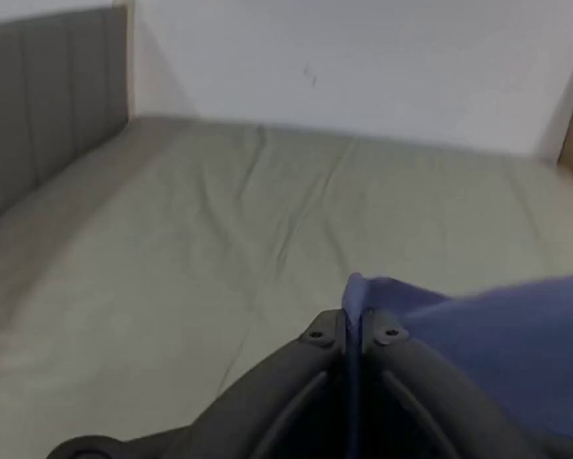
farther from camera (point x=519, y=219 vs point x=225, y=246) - Point x=519, y=219
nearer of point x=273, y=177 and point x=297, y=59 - Point x=273, y=177
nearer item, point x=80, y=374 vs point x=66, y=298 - Point x=80, y=374
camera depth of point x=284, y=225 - 706 mm
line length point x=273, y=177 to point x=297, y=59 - 438 mm
